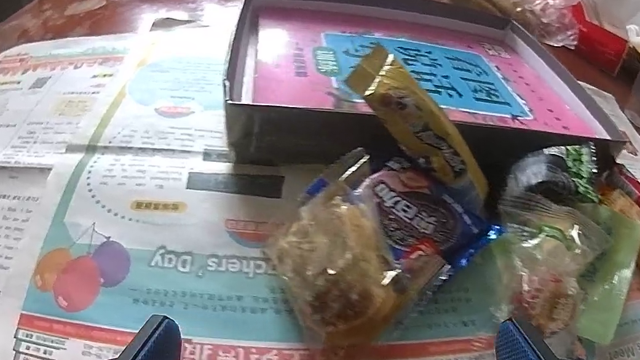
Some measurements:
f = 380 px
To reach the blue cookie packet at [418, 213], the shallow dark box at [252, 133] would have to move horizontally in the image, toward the right.
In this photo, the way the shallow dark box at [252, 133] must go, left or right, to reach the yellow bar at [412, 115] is right.
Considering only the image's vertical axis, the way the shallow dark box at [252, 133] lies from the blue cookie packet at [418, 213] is up.
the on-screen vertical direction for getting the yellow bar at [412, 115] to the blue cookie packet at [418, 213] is down
